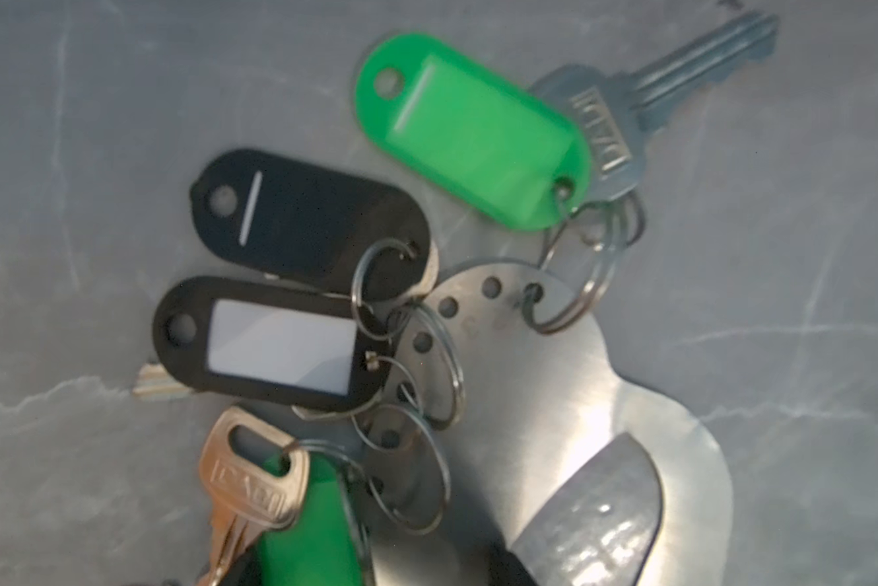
Prompt: Give me a length estimate for the black tag located at (285, 217). Measure in centimeters. Reply in plain English.
Response: close to 5.0 centimetres

Prompt: What would the green plastic tag located at (439, 110) measure tip to tip? Measure in centimeters. Reply in plain English.
Response: That's around 5.0 centimetres.

Prompt: what is distance of the black tag located at (285, 217) to the camera
Measure in centimeters. Reply in plain English.
Response: 9.1 centimetres from the camera.

